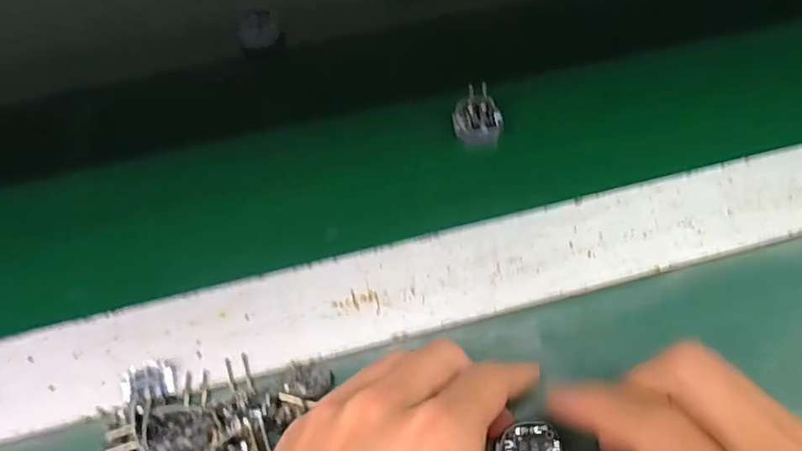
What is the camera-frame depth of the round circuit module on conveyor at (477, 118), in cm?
34.4
